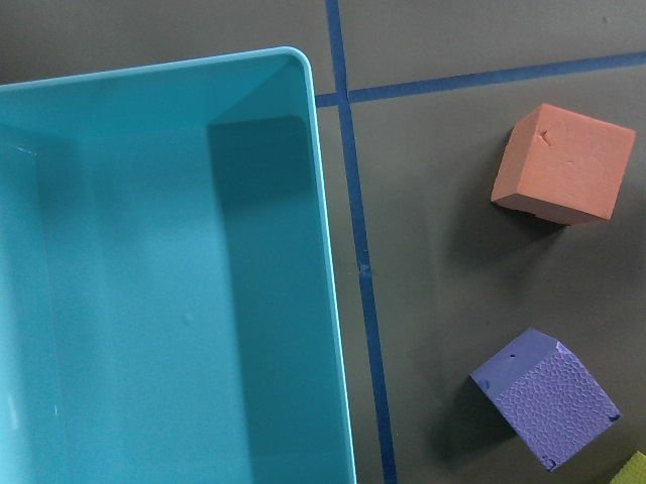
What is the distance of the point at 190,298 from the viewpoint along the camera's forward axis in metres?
0.37

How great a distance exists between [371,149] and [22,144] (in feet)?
0.88

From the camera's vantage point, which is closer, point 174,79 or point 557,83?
point 174,79

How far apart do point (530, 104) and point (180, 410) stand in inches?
14.26

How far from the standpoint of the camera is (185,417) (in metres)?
0.37

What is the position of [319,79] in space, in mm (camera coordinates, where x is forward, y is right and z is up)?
(367, -3, 130)

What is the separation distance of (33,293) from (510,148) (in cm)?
37.9

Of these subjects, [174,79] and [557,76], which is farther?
[557,76]

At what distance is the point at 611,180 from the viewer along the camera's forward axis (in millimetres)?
301

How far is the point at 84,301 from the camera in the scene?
14.70 inches

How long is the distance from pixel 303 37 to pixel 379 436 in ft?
1.04

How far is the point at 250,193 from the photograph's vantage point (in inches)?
14.48

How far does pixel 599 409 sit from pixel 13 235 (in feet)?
1.40

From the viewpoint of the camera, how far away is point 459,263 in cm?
36.2

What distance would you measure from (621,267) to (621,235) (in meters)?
0.03

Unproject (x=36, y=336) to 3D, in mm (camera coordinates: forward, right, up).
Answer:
(362, -222, -71)

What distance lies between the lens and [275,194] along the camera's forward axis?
0.37 metres

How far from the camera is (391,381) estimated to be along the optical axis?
0.36m

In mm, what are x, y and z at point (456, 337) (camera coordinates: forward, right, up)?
(363, 103, -72)

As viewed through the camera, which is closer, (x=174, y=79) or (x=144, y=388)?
(x=174, y=79)

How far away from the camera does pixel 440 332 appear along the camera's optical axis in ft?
1.19
